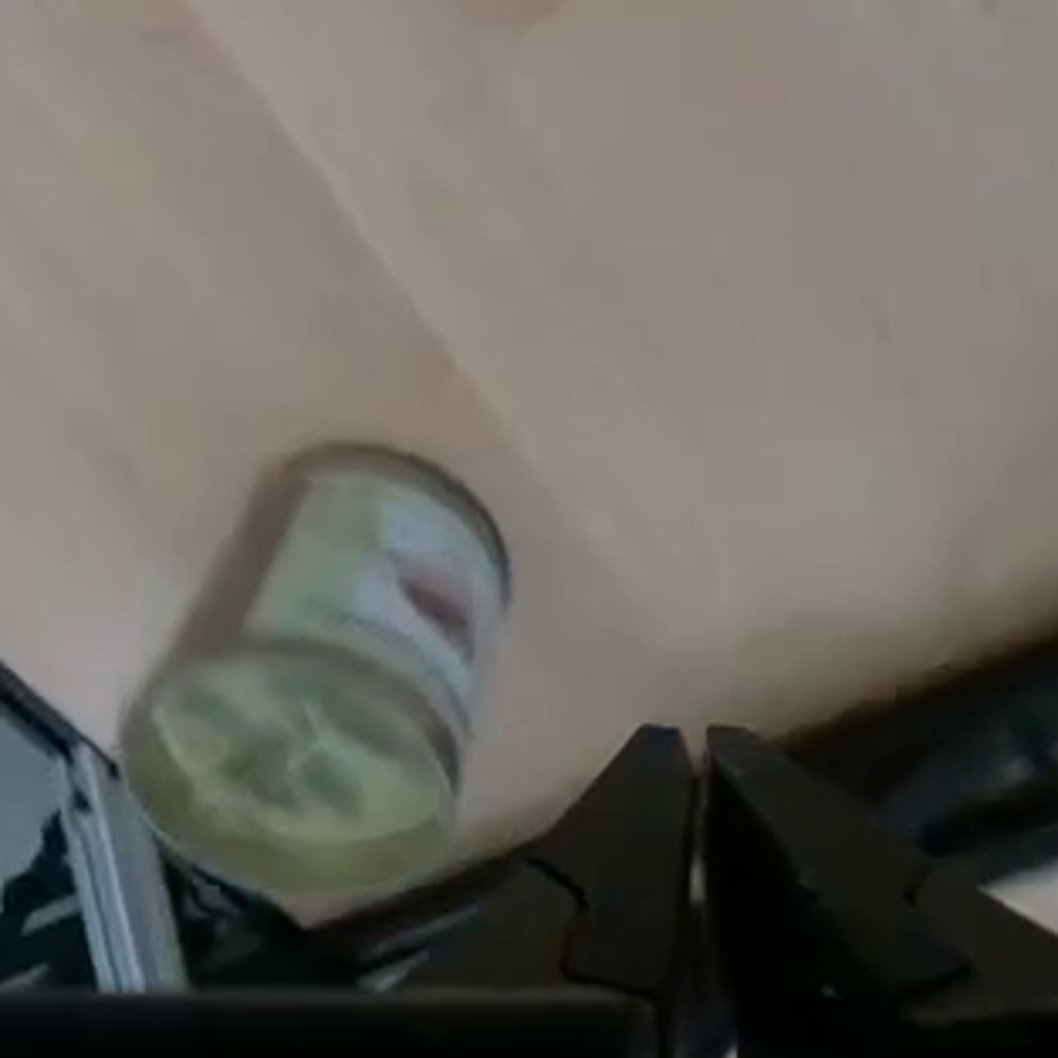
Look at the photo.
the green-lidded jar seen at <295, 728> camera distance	23.6 centimetres
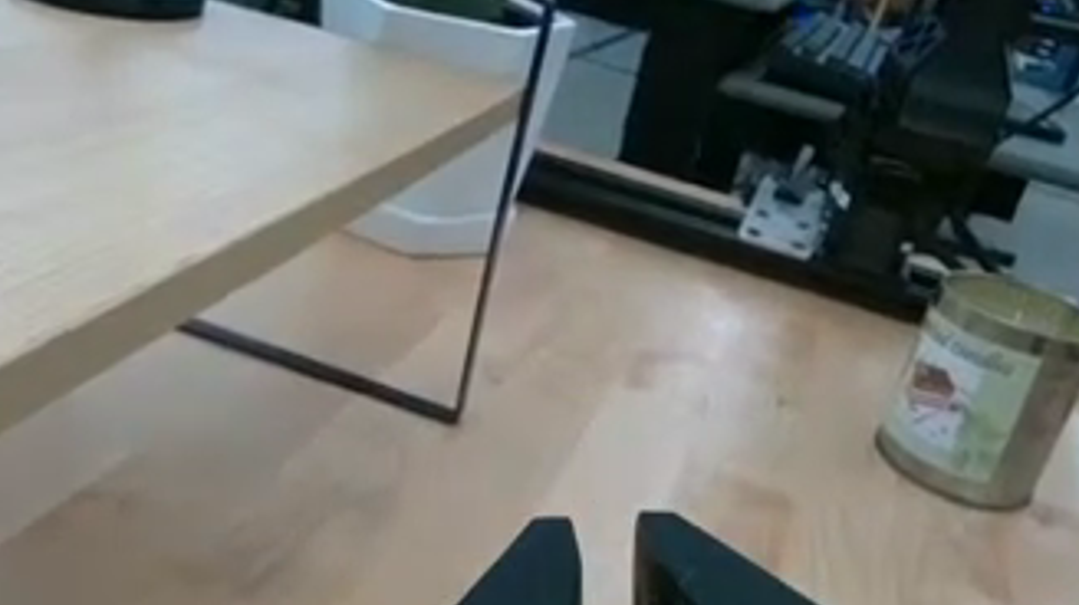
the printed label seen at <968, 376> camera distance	47.5 centimetres
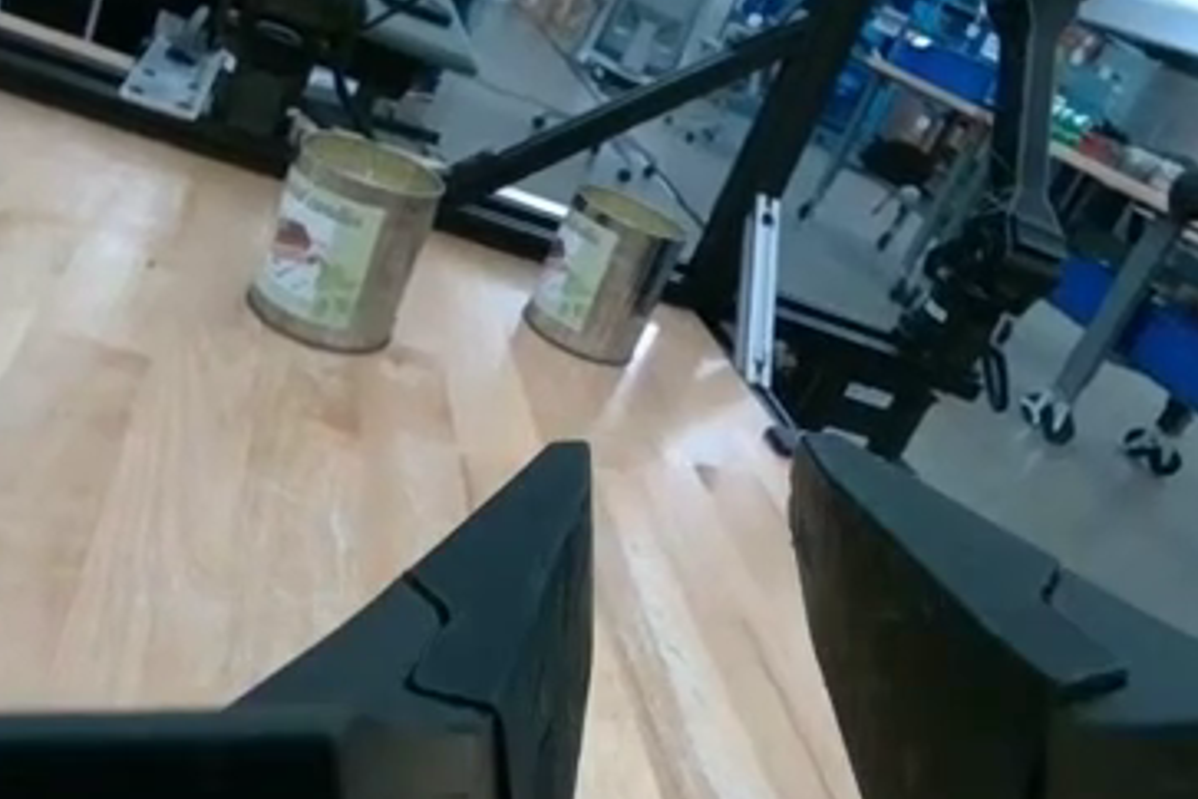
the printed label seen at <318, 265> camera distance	51.6 centimetres
